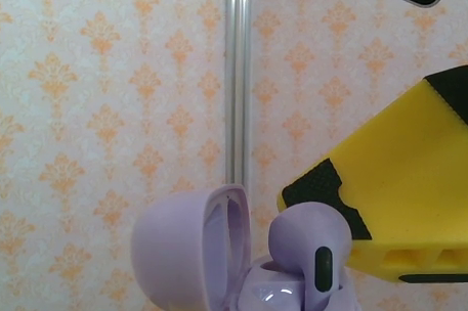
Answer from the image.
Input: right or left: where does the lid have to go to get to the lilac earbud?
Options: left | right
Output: right
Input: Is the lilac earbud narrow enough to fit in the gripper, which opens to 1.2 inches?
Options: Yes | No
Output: Yes
